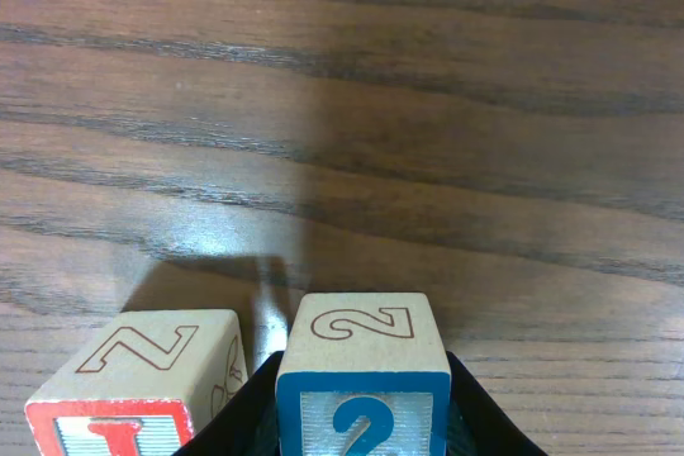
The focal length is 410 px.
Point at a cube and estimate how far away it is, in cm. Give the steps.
Position in the image: (362, 386)
Edge pixels: (278, 374), (450, 374)
Apparent size = 450 - 278 = 172 px
True size ~ 2.9 cm
Distance = focal length * true size / apparent size = 410 * 2.9 / 172 = 6.9 cm
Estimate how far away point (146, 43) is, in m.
0.081
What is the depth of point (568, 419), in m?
0.111
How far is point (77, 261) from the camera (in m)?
0.097
